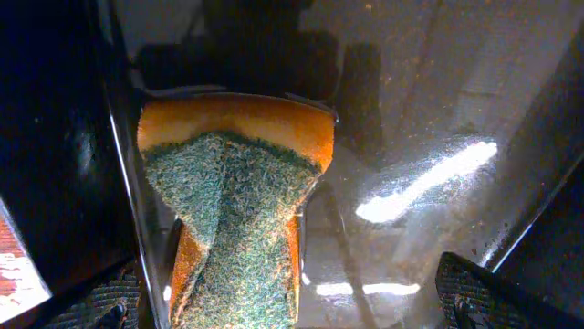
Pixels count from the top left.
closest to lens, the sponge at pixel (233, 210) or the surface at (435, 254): the sponge at pixel (233, 210)
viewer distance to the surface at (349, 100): 0.10 m
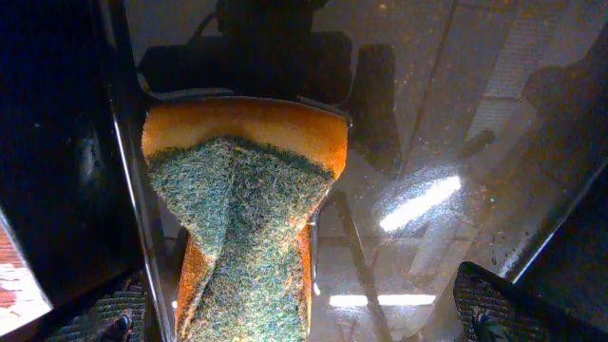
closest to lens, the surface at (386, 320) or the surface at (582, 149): the surface at (582, 149)
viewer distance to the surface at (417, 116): 0.10 m
